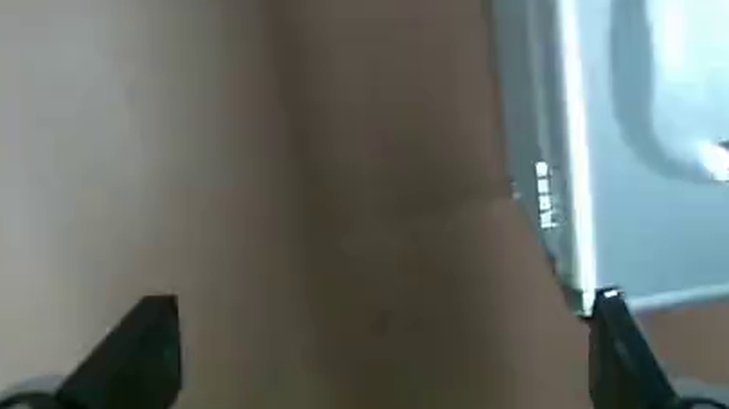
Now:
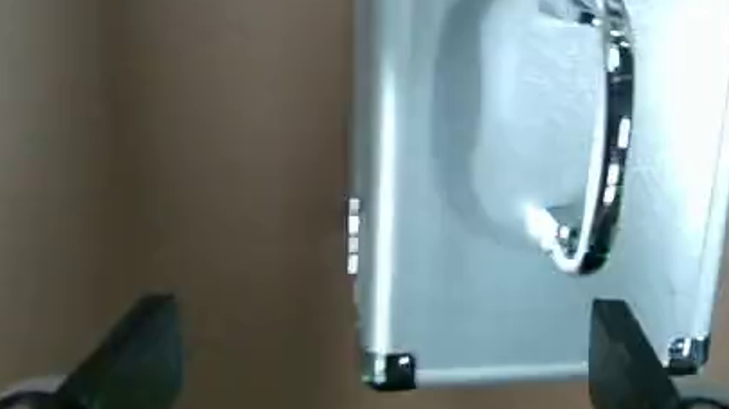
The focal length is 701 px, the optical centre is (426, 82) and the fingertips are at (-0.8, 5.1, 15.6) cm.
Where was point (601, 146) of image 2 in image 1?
out of view
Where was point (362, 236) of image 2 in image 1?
[555, 193]
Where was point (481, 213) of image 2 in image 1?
[662, 156]
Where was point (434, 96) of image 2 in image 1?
[610, 61]
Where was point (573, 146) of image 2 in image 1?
out of view
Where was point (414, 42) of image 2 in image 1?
[585, 18]
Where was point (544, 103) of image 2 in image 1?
[706, 52]
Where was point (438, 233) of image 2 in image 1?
[628, 179]
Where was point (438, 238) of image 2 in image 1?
[628, 184]
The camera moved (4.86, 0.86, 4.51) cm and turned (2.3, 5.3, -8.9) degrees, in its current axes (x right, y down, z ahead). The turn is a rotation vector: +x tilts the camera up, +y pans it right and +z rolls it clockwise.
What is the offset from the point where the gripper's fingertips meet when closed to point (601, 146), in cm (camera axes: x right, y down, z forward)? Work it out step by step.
Match in image 1: out of view, so can't triangulate
Depth by eye ≈ 22.7 cm
Right of the camera = (x − centre x) × depth / focal length = (601 − 426) × 22.7 / 701 = 5.7 cm
Down from the camera = (y − centre y) × depth / focal length = (146 − 82) × 22.7 / 701 = 2.1 cm
Offset = (right, down, depth) − fingertips = (5.7, 2.1, 22.7) − (-0.8, 5.1, 15.6) = (6.5, -3.0, 7.1) cm
Between the fingers? no
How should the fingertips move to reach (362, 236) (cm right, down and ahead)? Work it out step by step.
Match in image 1: (555, 193)
Lens distortion: small
With the camera's turn undone = (555, 193) rotated by (-2.3, -5.3, 8.9) degrees = (469, 234)
Shift in x = 469 − 362 = 107 px
Pixels from centre = 469 − 426 = 43 px
Depth = (focal length × move right − pixels from centre × move ahead) / shift = (701 × 4.86 − 43 × 4.51) / 107 = (3406.86 − 193.93) / 107 = 3212.93 / 107 = 30.0 cm
Right of the camera = (x − centre x) × depth / focal length = (362 − 426) × 30.0 / 701 = -2.7 cm
Down from the camera = (y − centre y) × depth / focal length = (236 − 82) × 30.0 / 701 = 6.6 cm
Offset = (right, down, depth) − fingertips = (-2.7, 6.6, 30.0) − (-0.8, 5.1, 15.6) = (-1.9, 1.5, 14.4) cm
Between the fingers? no
